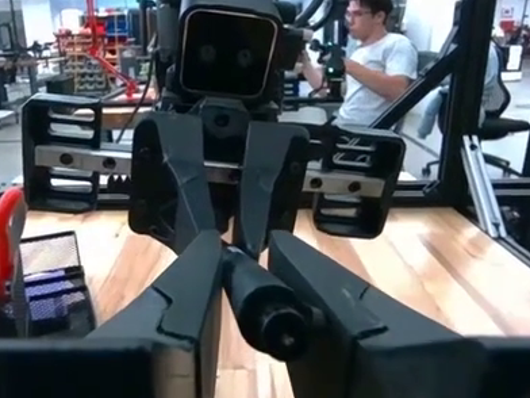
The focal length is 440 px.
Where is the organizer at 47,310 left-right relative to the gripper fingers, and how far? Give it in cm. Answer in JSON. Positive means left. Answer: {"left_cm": 16.4}
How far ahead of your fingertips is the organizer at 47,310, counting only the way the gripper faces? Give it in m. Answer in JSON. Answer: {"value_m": 0.244}
